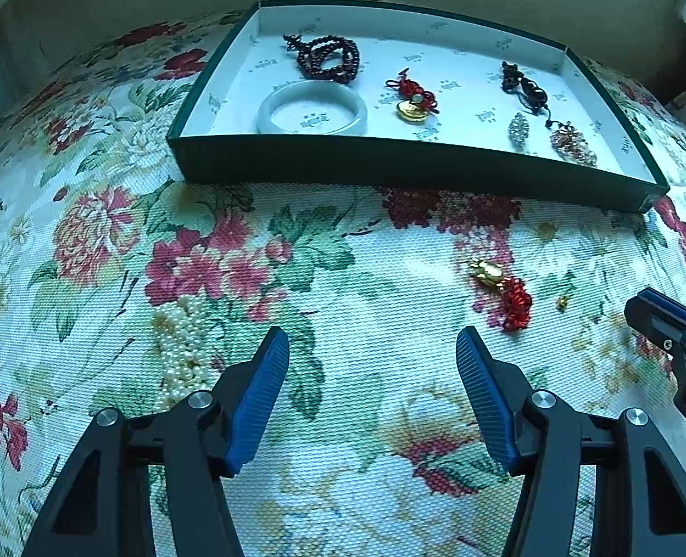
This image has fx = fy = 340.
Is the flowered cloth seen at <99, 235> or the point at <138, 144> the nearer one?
flowered cloth seen at <99, 235>

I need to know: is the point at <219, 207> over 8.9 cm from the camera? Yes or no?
Yes

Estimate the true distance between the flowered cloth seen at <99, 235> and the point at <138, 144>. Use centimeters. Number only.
7

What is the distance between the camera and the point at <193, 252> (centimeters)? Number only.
16

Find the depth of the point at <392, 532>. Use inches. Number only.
4

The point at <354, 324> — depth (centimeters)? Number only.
15

